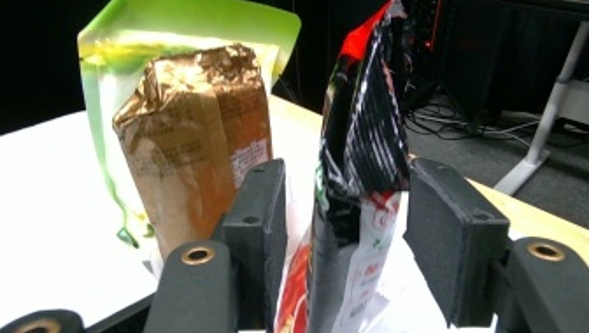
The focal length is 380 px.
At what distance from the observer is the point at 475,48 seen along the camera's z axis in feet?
5.122

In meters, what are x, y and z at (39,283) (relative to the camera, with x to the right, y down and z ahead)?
(-0.200, 0.092, 0.310)

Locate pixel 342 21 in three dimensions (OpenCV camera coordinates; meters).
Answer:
(0.203, -0.606, 1.578)

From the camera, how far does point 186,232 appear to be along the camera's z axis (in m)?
0.239

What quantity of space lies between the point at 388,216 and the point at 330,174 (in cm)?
2.2

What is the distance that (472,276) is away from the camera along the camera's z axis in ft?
0.239

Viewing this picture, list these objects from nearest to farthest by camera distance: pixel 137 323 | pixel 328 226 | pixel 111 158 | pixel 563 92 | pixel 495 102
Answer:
pixel 137 323
pixel 328 226
pixel 111 158
pixel 563 92
pixel 495 102

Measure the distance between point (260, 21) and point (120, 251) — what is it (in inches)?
8.95

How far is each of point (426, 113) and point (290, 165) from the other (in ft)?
5.578

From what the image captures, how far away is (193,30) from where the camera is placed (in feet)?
0.953

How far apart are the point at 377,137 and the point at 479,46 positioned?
1701 mm

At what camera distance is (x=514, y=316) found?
0.214 ft

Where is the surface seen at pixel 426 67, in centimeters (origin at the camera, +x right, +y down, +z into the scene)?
(70.4, -52.6, 197.9)

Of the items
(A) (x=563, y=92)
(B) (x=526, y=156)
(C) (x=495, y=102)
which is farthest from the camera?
(C) (x=495, y=102)

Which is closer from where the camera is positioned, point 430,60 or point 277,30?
point 277,30

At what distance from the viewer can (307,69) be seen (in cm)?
167.6

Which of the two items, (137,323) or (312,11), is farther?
(312,11)

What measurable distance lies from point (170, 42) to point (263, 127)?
0.108 metres

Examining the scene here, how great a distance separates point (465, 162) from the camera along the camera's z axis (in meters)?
1.594

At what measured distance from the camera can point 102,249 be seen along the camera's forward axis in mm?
338

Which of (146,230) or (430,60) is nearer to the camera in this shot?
(146,230)

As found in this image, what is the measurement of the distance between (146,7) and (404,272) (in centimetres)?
27.8

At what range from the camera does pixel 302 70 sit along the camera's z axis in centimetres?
166.7
